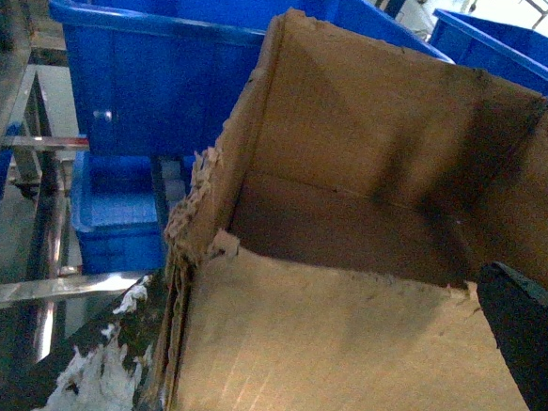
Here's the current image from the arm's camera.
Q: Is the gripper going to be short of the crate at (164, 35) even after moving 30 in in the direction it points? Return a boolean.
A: False
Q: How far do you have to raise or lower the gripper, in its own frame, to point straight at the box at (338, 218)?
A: The up/down offset of the box at (338, 218) from the tool axis, in the gripper's own frame, is 0.181 m down.
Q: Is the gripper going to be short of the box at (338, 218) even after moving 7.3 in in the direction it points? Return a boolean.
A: True
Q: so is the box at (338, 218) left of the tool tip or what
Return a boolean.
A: False
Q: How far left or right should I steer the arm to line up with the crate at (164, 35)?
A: I need to move sideways to line up with the crate at (164, 35), and the move is 0.137 m left.
